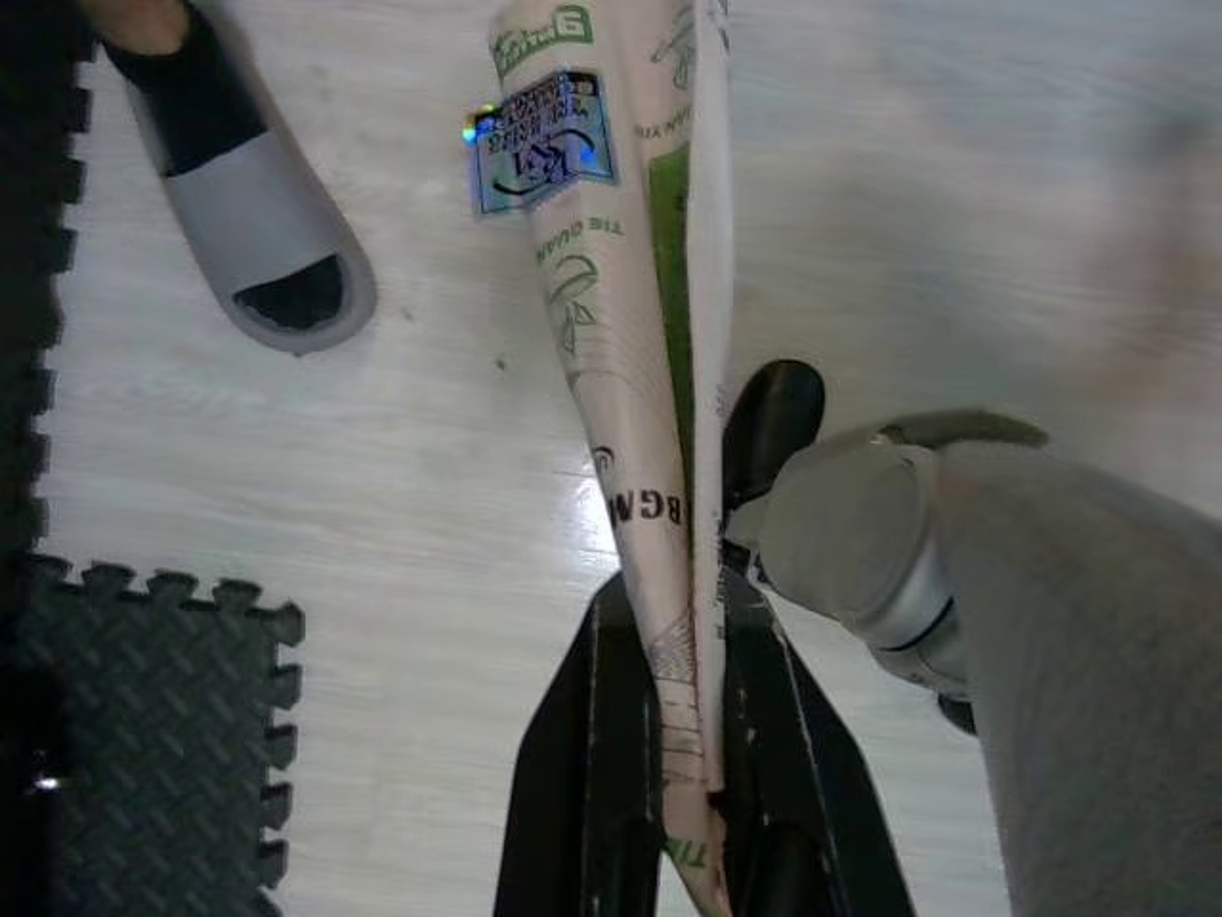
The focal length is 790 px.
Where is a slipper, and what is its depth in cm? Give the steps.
Pixel: (256, 214)
Endpoints: (180, 222), (301, 153)
Size in the image = √((301 - 180)² + (222 - 153)²) = 139 px
Actual size ≈ 10.2 cm
Depth = focal length × actual size / size in the image = 790 × 10.2 / 139 = 58.0 cm
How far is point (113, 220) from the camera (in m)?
0.584
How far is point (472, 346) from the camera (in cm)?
60.3
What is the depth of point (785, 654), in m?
0.079
